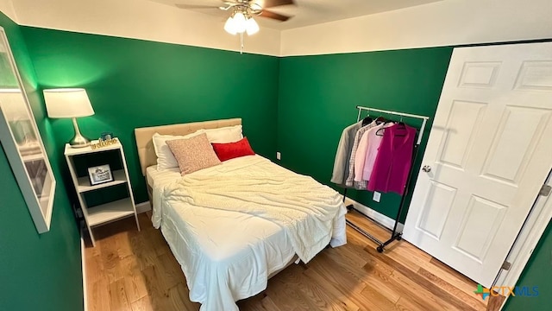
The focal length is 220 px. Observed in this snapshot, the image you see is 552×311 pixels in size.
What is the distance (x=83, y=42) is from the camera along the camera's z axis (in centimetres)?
205

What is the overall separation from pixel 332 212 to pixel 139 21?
2.69 m

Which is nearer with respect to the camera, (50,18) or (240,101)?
(50,18)

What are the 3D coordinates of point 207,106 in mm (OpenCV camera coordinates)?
(-929, -660, 2979)

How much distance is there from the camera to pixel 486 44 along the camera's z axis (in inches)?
66.3

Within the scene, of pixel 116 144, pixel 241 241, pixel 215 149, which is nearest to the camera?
pixel 241 241

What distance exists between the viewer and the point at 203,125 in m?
2.94

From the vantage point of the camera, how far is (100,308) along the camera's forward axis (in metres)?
1.60

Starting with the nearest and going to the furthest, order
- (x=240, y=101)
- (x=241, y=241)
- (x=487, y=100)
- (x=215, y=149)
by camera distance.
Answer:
(x=241, y=241) < (x=487, y=100) < (x=215, y=149) < (x=240, y=101)

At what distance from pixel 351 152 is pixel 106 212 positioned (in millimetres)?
2660

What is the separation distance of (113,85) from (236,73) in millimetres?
1470

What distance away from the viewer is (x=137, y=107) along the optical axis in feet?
8.11

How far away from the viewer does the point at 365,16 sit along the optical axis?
2.38 meters

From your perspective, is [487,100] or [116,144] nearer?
[487,100]

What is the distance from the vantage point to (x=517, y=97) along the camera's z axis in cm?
156

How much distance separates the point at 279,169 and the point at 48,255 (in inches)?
72.9

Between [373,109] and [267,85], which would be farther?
[267,85]

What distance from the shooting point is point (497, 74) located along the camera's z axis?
1628 millimetres

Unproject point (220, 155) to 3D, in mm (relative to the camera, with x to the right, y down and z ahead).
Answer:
(-675, -5, 2668)

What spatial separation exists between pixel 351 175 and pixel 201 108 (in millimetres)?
2078

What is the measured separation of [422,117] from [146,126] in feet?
9.53

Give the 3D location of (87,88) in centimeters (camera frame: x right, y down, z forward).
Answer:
(-185, -66, 216)

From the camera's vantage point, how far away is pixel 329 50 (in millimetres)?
2803
